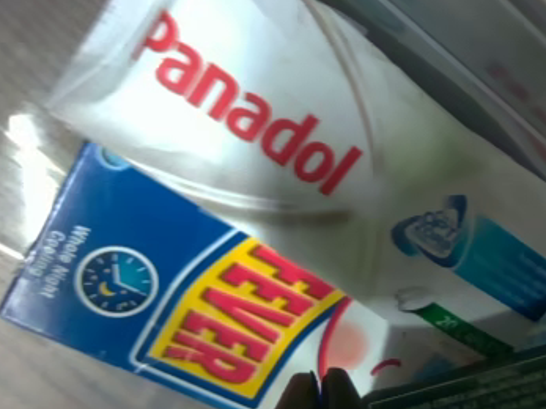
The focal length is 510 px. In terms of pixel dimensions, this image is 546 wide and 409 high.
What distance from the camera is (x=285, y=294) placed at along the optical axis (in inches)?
5.90

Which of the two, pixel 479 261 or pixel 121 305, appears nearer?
pixel 479 261

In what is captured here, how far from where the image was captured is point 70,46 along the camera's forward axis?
0.152 metres

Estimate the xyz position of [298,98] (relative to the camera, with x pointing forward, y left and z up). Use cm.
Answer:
(10.4, -0.5, 2.1)

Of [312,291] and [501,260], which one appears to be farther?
[312,291]

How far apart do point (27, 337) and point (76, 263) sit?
5.3cm

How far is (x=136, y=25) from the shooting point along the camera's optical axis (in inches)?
4.05

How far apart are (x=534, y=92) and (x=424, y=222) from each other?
84 millimetres

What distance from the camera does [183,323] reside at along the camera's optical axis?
15.0 cm

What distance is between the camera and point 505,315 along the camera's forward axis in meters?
0.121

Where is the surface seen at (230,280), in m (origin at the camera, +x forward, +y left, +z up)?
(0.147, 0.012, -0.022)

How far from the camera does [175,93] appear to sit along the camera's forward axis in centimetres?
10.5

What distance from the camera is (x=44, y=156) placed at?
6.30 inches

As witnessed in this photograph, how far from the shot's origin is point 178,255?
14.3 cm

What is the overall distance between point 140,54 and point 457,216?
0.245ft

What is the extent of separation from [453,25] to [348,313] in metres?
0.095

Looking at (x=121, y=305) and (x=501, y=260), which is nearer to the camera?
(x=501, y=260)

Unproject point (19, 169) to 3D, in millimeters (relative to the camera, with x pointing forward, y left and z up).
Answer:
(161, 76, 10)

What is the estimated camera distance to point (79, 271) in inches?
5.63

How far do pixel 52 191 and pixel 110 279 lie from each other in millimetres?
39

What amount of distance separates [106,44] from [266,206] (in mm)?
45

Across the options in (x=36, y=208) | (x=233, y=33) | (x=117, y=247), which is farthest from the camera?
(x=36, y=208)

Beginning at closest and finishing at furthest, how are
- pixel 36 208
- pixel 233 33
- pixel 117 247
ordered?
1. pixel 233 33
2. pixel 117 247
3. pixel 36 208
